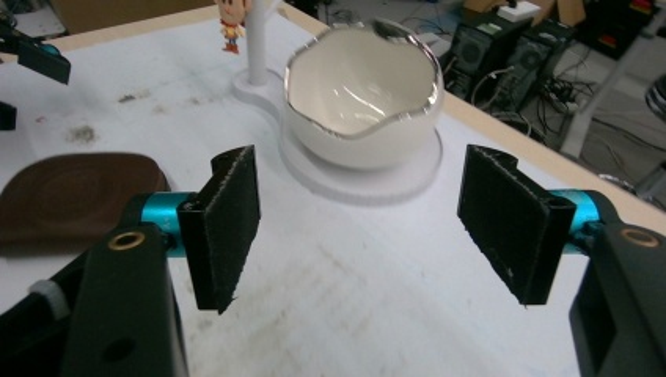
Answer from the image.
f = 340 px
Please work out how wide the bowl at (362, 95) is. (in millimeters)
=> 125 millimeters
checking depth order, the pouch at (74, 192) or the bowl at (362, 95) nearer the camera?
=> the pouch
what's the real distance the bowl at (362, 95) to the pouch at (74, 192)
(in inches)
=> 9.8 inches
